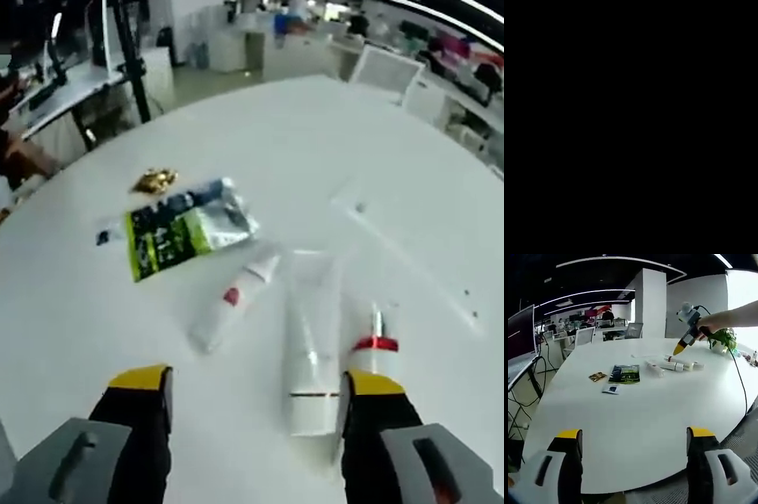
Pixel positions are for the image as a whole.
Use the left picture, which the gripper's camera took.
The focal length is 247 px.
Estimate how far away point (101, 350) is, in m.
0.212
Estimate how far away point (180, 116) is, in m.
0.485
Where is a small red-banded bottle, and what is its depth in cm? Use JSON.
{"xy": [374, 336], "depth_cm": 18.7}
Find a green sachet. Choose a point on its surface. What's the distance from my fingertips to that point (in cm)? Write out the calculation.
Where the fingertips would meet: pixel (268, 359), depth: about 12.8 cm
Green sachet: pixel (179, 230), depth: about 29.1 cm
Forward = object depth - fingertip depth = 29.1 - 12.8 = 16.3 cm
Right of the fingertips: about -9.5 cm
Down from the fingertips: about -9.0 cm
Total distance = sqrt(forward^2 + right^2 + down^2) = sqrt(16.3^2 + (-9.5)^2 + (-9.0)^2) = 20.9 cm
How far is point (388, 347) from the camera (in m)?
0.176
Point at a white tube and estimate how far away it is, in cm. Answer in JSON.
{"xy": [310, 339], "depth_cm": 21.7}
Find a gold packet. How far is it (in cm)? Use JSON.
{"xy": [154, 179], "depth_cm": 35.2}
